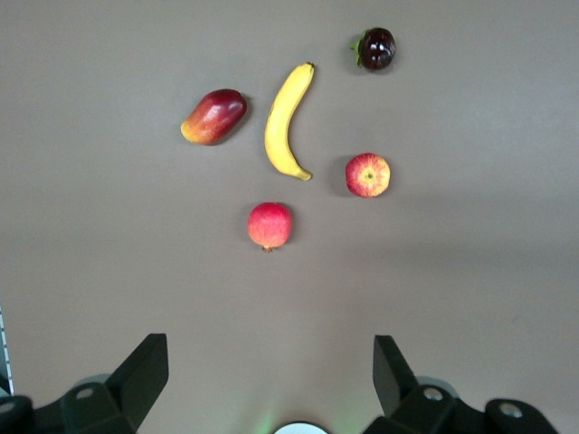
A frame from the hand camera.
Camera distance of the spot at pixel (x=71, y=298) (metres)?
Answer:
0.725 metres
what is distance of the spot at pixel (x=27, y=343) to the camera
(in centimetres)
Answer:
75.6 centimetres
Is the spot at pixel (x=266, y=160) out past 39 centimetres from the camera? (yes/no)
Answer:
Yes
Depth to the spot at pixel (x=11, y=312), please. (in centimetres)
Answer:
74.3 centimetres
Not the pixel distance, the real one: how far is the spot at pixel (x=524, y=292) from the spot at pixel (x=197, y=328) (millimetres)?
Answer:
625 millimetres
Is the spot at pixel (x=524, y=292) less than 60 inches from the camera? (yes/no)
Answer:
Yes
